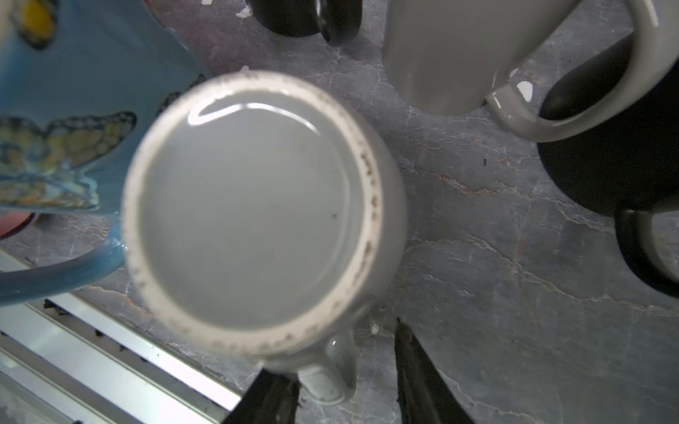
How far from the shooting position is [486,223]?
0.141 m

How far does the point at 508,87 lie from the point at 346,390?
0.156 metres

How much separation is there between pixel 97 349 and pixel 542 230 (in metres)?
0.280

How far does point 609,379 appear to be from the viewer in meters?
0.128

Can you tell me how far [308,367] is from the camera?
0.068m

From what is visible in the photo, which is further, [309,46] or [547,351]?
[309,46]

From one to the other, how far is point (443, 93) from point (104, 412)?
0.872ft

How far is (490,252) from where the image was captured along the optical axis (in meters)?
0.139

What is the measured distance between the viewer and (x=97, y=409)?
14.6 centimetres

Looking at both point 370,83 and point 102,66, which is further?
point 370,83

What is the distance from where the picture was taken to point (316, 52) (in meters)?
0.160

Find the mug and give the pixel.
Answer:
(253,205)

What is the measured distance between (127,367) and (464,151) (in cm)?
24.3

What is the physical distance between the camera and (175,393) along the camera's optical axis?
144mm

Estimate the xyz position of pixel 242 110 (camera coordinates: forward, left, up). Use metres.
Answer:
(0.063, 0.027, 0.024)

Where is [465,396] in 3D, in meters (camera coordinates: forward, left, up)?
(0.132, -0.066, -0.098)

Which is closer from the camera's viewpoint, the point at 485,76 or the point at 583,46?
the point at 485,76

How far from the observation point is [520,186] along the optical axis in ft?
0.465
